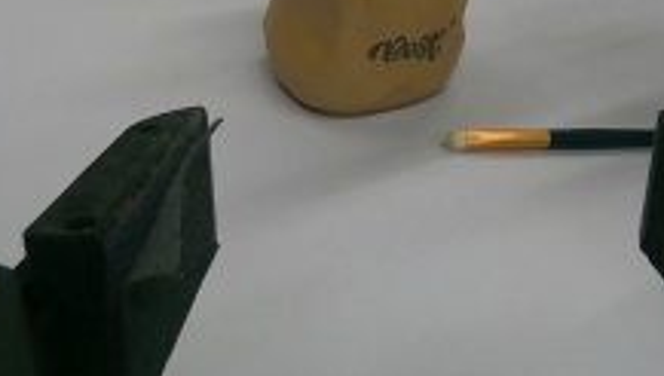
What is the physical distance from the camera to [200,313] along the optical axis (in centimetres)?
19.5

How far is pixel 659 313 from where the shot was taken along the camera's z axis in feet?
0.697

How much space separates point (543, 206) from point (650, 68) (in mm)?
133

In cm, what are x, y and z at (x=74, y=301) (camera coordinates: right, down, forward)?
(-2.7, 1.2, 7.2)

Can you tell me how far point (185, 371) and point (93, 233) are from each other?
122mm

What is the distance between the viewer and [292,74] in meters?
0.261

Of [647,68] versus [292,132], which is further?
[647,68]

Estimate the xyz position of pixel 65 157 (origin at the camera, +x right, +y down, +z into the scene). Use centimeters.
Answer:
(-9.3, -1.1, 23.5)

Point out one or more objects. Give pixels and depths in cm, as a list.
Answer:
- brush [570,136]: 26.5 cm

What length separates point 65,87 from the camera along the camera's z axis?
26.4cm

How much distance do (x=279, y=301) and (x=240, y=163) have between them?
6.2 centimetres

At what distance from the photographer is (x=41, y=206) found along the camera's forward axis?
0.716 feet

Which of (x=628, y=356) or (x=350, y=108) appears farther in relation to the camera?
(x=350, y=108)

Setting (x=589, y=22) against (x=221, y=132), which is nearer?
(x=221, y=132)

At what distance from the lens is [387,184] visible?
0.242m

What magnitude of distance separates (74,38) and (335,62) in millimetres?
122

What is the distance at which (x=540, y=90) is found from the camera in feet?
0.980

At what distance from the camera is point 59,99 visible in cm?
25.8
